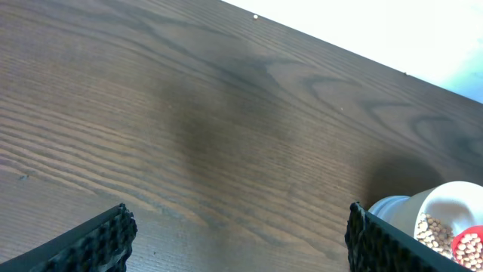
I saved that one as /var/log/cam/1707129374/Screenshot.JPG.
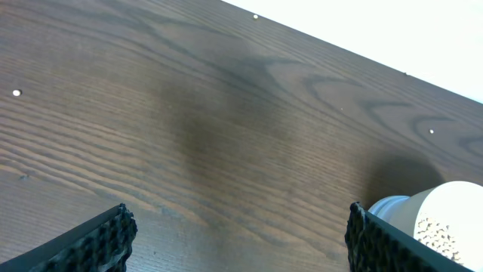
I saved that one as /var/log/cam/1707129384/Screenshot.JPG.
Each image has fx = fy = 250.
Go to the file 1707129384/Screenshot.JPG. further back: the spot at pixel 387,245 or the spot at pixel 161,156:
The spot at pixel 161,156
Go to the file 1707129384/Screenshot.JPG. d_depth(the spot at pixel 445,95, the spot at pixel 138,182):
16.7 centimetres
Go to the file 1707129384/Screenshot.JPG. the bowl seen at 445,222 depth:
32.6 centimetres
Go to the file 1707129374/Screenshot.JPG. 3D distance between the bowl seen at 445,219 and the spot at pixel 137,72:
46.3 centimetres
